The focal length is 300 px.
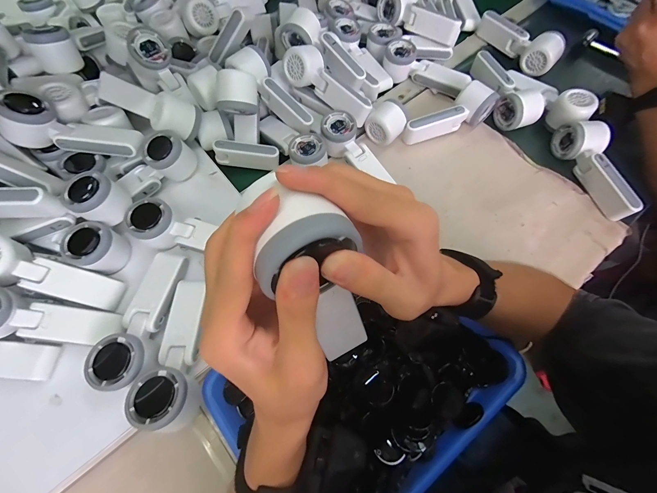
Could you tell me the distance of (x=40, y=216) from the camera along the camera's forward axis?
0.37 m

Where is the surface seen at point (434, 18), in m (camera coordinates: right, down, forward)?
(0.196, -0.423, 0.547)

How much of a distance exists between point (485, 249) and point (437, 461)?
0.29m

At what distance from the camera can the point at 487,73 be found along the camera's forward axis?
53.3cm

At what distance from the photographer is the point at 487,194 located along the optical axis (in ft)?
1.58

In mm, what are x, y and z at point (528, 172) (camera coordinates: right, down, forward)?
(336, -125, 498)

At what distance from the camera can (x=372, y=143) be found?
522 millimetres

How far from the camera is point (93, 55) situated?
54.3 cm

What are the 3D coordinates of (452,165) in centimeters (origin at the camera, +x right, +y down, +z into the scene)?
(21.2, -13.8, 50.3)

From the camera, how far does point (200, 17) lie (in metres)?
0.55

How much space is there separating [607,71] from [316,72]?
58.8 cm

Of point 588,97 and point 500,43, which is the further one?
point 500,43

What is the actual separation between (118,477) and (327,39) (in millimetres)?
719

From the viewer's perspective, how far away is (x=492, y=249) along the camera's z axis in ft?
1.47

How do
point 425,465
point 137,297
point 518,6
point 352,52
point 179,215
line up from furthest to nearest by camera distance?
1. point 518,6
2. point 352,52
3. point 179,215
4. point 137,297
5. point 425,465

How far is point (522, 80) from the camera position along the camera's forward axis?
1.794 feet

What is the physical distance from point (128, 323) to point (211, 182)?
0.23 m

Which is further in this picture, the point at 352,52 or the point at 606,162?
the point at 352,52

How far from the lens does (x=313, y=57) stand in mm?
484

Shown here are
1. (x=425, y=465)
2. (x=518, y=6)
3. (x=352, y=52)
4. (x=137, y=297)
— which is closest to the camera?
(x=425, y=465)

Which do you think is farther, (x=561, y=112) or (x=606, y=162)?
(x=561, y=112)

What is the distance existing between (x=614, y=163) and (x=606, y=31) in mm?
375

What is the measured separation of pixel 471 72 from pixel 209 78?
18.68 inches
